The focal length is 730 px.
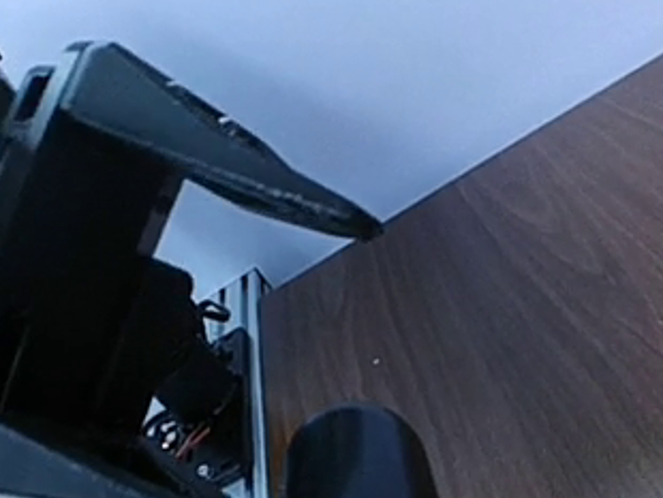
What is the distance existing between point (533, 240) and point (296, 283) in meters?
0.260

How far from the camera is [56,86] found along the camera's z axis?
0.167 m

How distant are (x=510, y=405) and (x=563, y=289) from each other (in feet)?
0.331

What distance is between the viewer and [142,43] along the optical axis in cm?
66.6

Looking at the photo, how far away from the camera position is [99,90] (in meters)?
0.161

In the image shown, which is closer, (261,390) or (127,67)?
(127,67)

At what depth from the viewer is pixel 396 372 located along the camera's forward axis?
0.515m

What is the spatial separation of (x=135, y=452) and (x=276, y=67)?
56.4cm

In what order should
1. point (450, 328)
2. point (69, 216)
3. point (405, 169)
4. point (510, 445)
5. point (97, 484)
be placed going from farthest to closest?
point (405, 169), point (450, 328), point (510, 445), point (69, 216), point (97, 484)

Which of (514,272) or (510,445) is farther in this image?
(514,272)

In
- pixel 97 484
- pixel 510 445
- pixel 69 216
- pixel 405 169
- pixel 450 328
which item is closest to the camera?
pixel 97 484

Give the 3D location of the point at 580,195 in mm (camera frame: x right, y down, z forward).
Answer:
(200, -44, 561)

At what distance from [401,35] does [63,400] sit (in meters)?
0.583

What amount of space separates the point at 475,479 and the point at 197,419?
0.880ft

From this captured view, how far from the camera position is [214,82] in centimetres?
69.2

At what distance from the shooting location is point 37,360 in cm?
18.2

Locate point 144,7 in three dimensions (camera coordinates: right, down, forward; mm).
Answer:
(-179, -231, 654)

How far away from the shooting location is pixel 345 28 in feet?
2.248

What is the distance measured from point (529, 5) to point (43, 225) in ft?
2.089

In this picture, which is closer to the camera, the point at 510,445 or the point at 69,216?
the point at 69,216

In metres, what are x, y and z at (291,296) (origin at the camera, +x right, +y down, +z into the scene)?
(-0.038, 0.045, 0.702)

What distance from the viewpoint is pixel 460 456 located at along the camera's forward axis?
0.416 m

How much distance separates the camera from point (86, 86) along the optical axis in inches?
6.39
